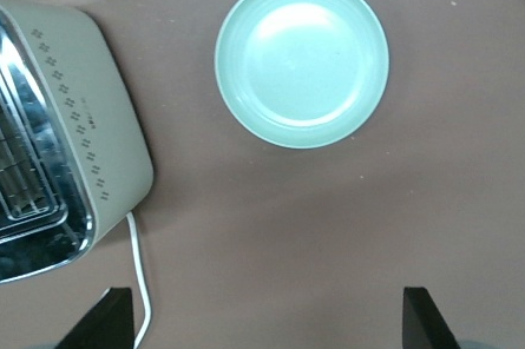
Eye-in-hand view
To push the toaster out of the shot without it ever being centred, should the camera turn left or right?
Right

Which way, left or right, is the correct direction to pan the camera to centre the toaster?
Left

